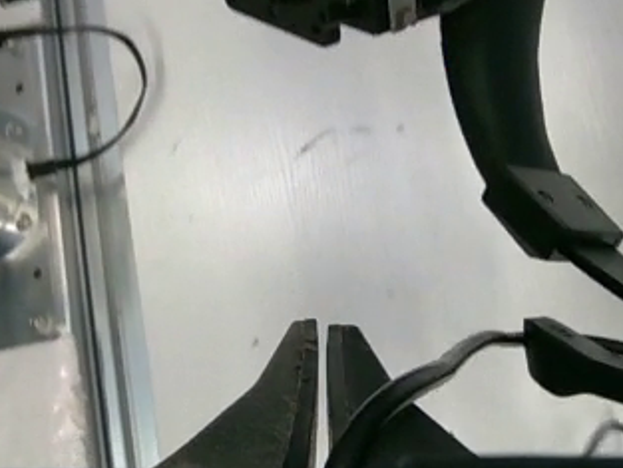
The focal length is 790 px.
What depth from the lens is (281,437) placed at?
88 mm

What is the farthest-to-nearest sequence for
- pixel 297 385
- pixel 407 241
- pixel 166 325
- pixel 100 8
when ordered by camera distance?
pixel 100 8, pixel 166 325, pixel 407 241, pixel 297 385

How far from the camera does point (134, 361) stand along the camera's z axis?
456 mm

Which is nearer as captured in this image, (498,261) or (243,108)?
(498,261)

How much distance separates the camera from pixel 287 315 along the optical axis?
0.436 m

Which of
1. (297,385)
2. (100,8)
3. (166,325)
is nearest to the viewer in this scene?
(297,385)

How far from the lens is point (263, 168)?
0.451m

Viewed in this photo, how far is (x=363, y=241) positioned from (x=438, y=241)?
4.1cm

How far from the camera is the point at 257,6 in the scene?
18.7 cm

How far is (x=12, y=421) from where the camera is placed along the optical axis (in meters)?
0.465

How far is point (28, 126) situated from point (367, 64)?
21.1 cm

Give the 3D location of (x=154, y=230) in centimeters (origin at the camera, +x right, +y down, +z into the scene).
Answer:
(-9.3, -0.3, 46.4)

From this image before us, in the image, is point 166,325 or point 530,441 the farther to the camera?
point 166,325

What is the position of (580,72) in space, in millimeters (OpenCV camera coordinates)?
(144, -86, 413)

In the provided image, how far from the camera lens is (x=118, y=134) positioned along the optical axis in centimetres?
47.8

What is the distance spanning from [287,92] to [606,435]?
0.822ft

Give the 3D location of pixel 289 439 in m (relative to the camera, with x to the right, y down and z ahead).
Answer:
(-0.002, 0.022, 0.087)

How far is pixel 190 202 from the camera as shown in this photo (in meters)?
0.461

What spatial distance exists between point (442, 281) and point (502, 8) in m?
0.235

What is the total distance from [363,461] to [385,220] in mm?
353

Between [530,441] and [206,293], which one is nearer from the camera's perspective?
[530,441]

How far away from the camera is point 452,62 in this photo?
0.206 meters

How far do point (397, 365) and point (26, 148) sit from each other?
25.7cm
